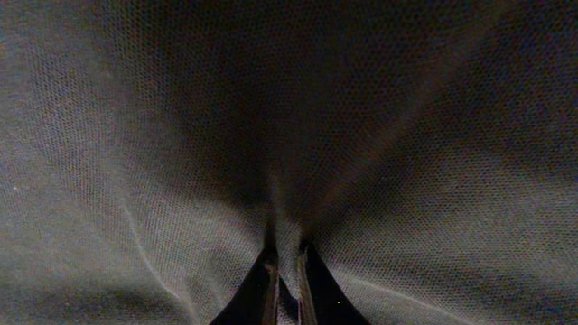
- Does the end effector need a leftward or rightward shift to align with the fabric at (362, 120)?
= right
